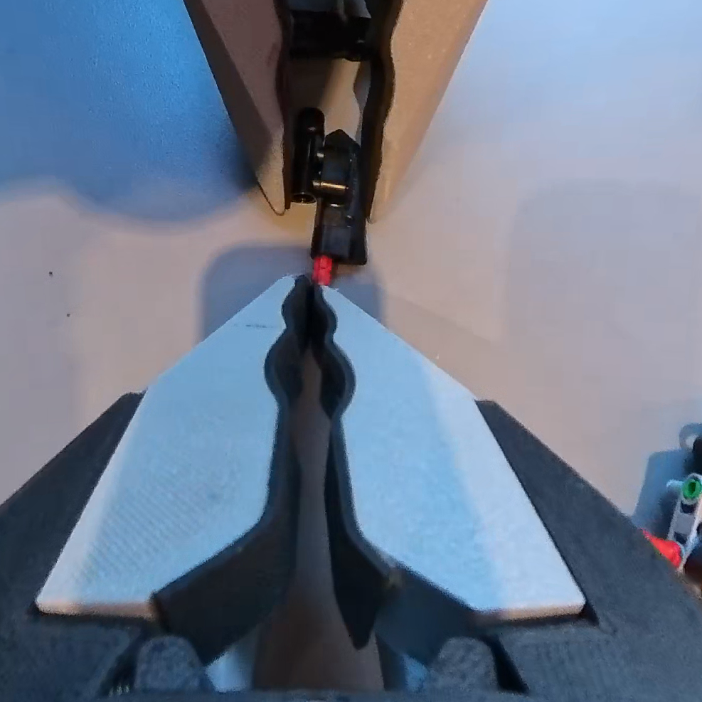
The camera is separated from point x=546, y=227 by 161 mm.
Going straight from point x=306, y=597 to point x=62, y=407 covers 80 mm.
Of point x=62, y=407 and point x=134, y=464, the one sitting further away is point x=62, y=407.
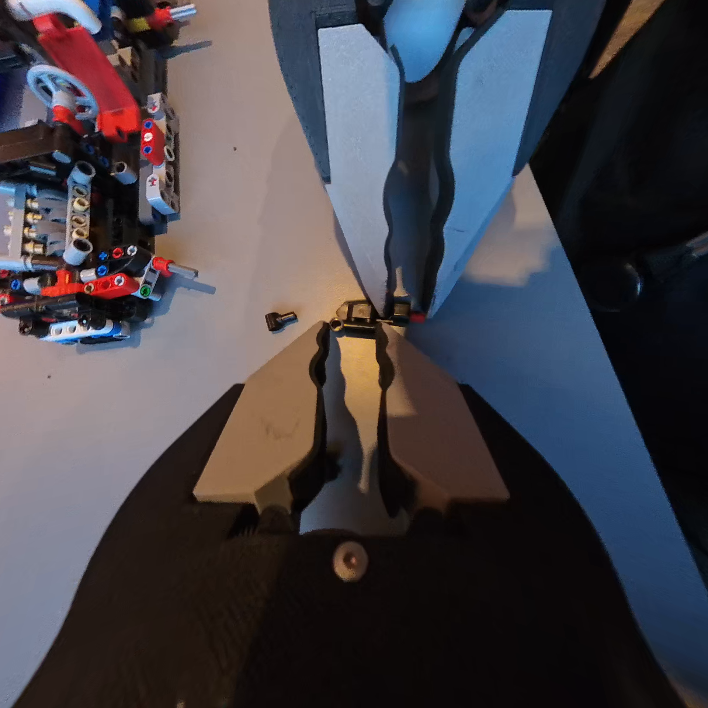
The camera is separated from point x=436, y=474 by 68 mm.
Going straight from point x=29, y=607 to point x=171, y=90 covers 309 mm.
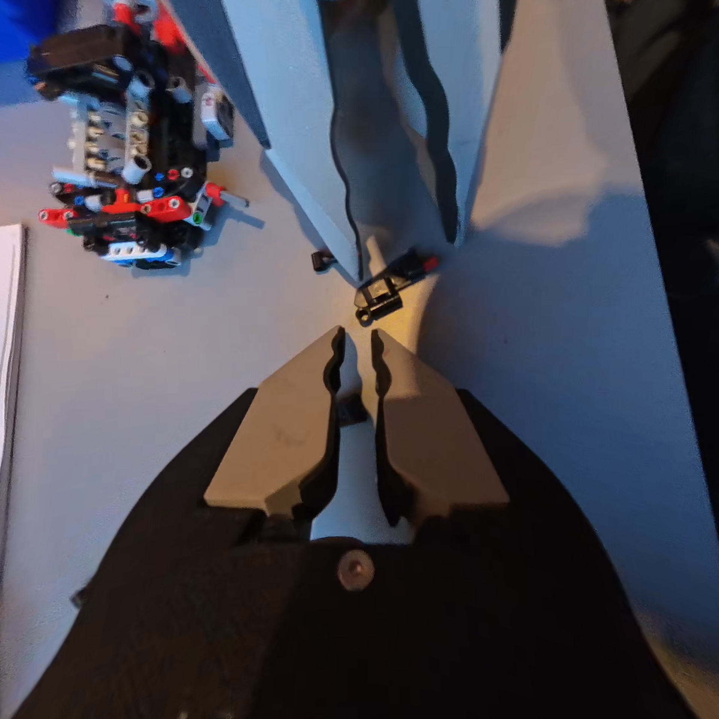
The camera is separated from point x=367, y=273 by 159 mm.
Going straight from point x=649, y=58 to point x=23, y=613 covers 550 mm.
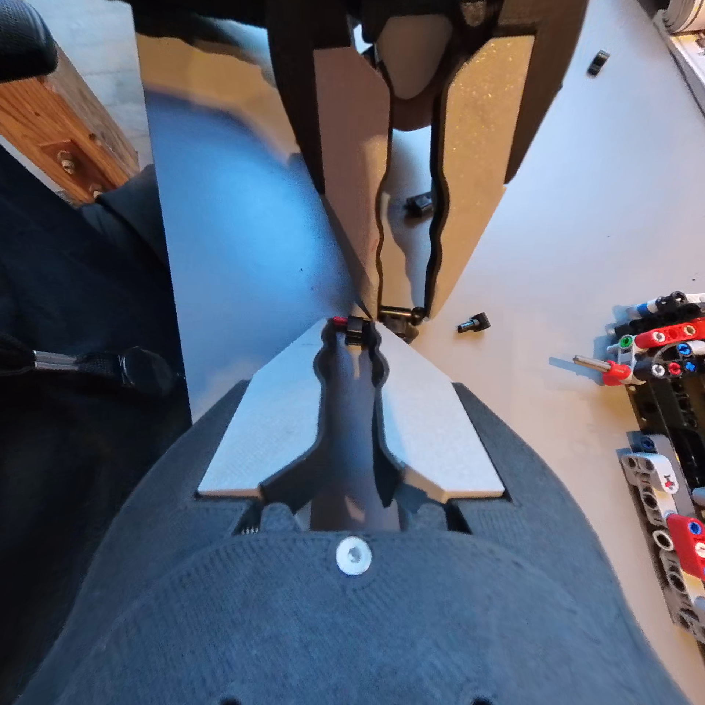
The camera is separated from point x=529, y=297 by 168 mm.
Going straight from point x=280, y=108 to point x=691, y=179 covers 275 mm.
